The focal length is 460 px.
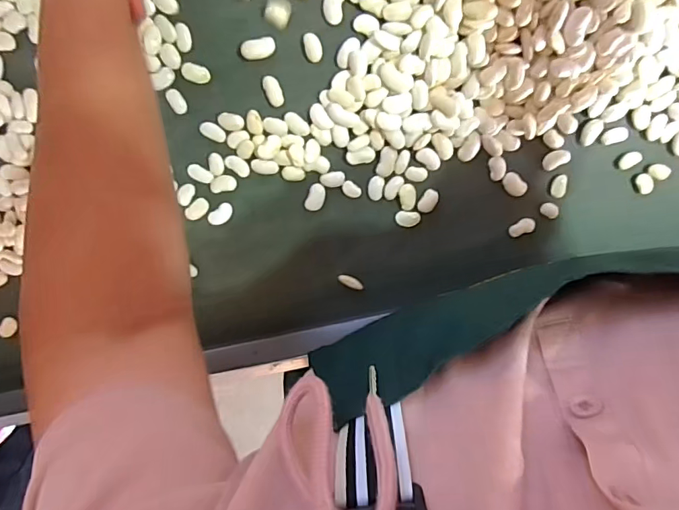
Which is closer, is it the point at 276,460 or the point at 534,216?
the point at 276,460

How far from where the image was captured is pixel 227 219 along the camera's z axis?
0.387 meters

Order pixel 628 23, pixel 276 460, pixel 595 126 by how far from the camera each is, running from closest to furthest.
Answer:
pixel 276 460 < pixel 628 23 < pixel 595 126

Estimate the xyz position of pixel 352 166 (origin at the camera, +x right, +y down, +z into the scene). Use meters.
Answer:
(0.010, -0.071, 0.371)

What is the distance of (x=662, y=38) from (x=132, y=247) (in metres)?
0.381

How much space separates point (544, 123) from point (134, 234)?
0.304 m

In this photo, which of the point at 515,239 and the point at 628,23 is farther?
the point at 515,239

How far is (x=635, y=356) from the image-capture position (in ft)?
0.619

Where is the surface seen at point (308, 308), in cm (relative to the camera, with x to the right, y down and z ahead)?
(-2.8, 4.7, 41.0)

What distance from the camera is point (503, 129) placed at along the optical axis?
1.184 feet

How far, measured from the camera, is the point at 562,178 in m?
0.379

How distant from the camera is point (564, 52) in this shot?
0.330m

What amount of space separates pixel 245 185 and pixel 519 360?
0.848 ft

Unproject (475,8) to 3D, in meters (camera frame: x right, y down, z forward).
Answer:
(0.092, -0.168, 0.315)

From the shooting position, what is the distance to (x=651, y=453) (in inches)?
6.18

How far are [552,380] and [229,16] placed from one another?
309 millimetres

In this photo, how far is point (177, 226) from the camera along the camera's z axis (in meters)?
0.275

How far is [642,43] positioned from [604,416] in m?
0.286

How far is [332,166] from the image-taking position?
0.371 metres

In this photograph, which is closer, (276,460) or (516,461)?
(516,461)

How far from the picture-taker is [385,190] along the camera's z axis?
379mm

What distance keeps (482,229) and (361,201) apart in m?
0.105

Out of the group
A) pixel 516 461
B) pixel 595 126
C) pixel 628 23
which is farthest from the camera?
pixel 595 126
